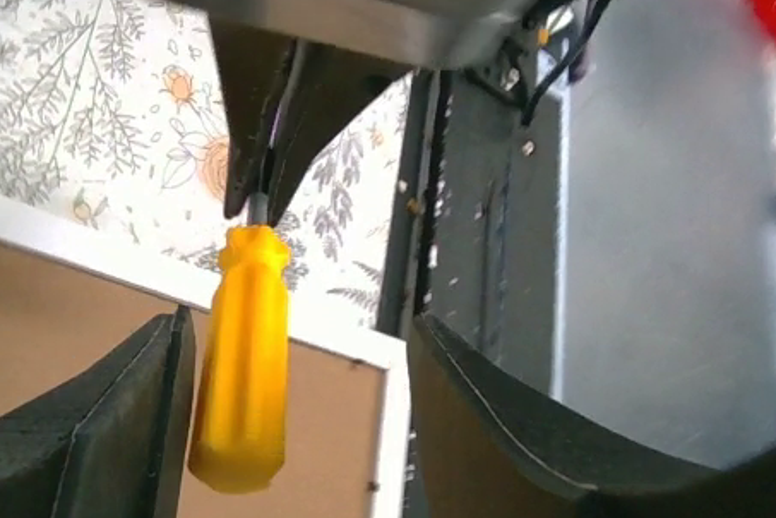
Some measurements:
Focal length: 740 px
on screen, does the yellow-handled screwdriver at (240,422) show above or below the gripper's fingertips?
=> below
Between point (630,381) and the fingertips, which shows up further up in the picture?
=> the fingertips
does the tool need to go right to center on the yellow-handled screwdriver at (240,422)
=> no
